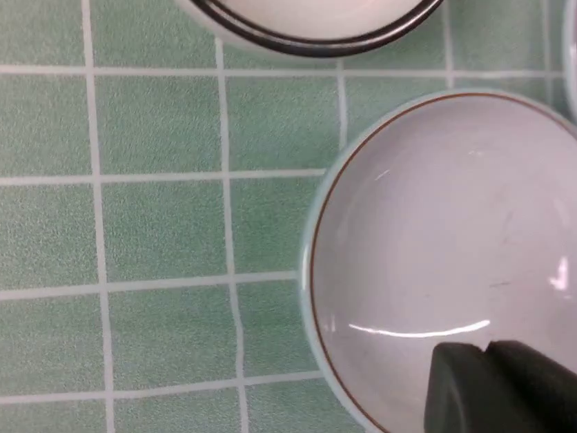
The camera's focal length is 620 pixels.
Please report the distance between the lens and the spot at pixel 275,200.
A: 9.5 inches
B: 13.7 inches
A
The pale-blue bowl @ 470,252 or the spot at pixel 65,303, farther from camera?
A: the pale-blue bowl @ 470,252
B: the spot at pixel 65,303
A
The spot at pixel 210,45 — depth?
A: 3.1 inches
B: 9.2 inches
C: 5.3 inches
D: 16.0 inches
B
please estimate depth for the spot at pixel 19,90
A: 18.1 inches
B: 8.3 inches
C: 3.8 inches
B
